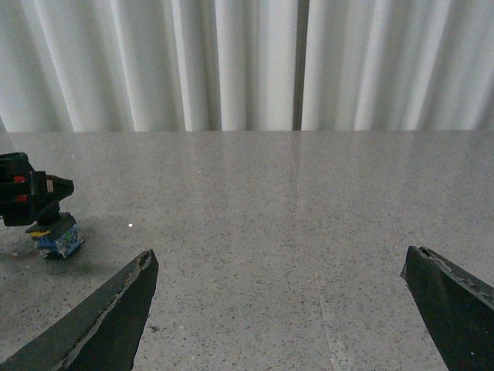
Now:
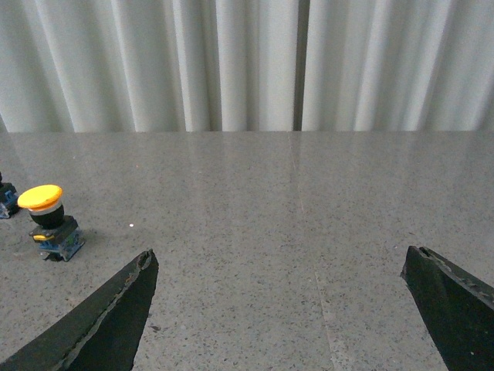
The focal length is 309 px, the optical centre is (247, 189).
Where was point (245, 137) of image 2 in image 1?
[244, 136]
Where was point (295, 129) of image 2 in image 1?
[294, 128]
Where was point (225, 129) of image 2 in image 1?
[224, 128]
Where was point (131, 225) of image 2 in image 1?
[130, 225]
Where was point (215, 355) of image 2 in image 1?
[214, 355]
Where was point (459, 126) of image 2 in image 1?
[459, 125]
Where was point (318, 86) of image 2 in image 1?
[318, 85]
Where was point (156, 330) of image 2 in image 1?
[154, 330]
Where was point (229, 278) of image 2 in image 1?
[228, 278]
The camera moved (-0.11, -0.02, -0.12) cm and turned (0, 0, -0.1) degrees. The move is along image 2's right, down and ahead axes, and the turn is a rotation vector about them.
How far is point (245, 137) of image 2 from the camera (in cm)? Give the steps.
Same point in image 1: (244, 136)
Lens distortion: small
Without the rotation = (244, 136) rotated by (0, 0, 0.1) degrees = (244, 136)
Parallax in x = 244 - 245 = -1 px, too small to triangulate
Estimated depth ≈ 64.2 cm
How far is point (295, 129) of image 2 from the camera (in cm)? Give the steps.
Same point in image 1: (294, 128)
Lens distortion: small
Without the rotation = (294, 128) rotated by (0, 0, 0.1) degrees = (294, 128)
Parallax in x = 294 - 295 = -1 px, too small to triangulate
Estimated depth ≈ 69.9 cm
